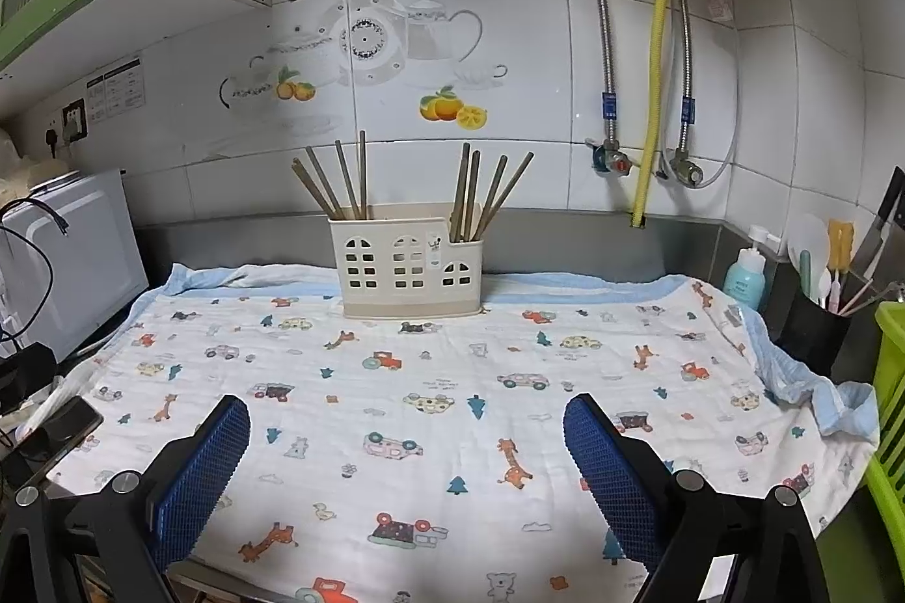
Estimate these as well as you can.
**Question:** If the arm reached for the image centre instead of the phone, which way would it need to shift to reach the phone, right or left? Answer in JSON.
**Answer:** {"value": "left"}

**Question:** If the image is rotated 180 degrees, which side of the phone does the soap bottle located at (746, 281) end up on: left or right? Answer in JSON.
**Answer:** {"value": "left"}

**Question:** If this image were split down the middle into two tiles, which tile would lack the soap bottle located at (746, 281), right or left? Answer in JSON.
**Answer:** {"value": "left"}

